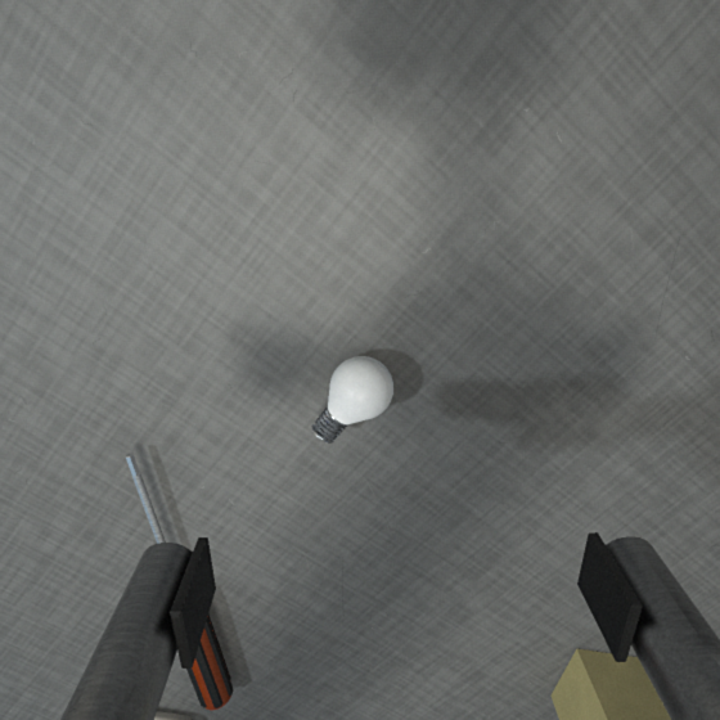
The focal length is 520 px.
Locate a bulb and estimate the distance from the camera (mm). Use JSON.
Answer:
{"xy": [354, 396], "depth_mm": 201}

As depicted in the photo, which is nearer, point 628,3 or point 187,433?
point 628,3

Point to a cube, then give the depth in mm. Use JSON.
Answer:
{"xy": [606, 689], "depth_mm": 275}

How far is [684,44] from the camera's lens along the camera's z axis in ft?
0.58

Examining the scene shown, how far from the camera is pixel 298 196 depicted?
0.20 m

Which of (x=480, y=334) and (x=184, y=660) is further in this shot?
(x=480, y=334)

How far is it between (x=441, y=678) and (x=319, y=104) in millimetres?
308

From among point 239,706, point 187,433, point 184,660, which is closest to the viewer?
point 184,660

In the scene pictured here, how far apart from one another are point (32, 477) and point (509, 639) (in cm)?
26.3

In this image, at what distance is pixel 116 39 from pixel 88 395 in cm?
13.8

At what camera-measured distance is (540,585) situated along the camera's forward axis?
0.908 ft

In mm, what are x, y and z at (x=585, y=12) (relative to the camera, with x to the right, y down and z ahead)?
(75, -115, 173)

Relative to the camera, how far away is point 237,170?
191 mm

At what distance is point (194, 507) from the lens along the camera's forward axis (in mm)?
252

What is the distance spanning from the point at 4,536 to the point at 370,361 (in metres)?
0.21

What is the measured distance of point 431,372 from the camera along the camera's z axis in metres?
0.23

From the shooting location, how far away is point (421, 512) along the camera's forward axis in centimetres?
25.6

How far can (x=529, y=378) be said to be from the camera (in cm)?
22.7

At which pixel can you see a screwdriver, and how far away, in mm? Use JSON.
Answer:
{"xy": [208, 655], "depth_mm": 272}

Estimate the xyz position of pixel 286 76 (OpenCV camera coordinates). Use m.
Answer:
(-0.025, -0.097, 0.179)
